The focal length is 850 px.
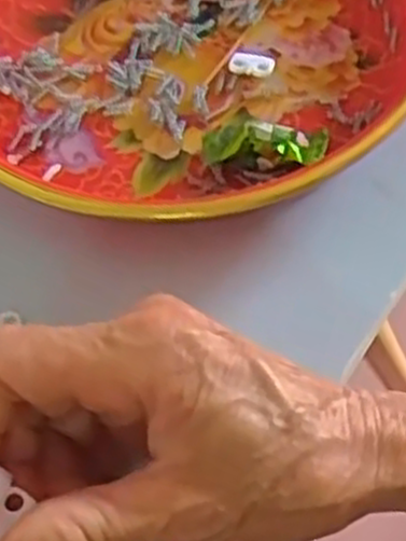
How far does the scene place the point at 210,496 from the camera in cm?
22.3

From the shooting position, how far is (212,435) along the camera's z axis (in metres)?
0.224

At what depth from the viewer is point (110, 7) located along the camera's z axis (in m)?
0.390

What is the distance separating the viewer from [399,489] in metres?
0.233

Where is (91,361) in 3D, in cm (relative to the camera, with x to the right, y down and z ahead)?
(-2.9, 2.4, 22.5)

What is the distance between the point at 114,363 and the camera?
224 millimetres

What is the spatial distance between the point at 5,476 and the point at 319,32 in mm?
233

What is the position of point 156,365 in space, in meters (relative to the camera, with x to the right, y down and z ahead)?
(-0.012, 0.025, 0.222)

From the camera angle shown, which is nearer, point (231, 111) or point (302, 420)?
point (302, 420)

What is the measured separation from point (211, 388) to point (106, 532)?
0.154 ft

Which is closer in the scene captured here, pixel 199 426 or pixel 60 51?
pixel 199 426

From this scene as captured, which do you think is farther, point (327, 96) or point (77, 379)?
point (327, 96)

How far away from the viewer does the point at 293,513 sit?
0.224 m

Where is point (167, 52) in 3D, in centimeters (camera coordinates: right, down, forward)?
(-1.4, -9.0, 37.0)

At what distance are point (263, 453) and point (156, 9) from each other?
23.2cm

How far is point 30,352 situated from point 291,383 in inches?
2.81

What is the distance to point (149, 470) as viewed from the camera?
0.231 meters

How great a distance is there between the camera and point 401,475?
23.4cm

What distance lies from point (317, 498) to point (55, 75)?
0.732ft

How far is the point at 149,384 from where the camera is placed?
22.3cm

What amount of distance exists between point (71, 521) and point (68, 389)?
35 mm
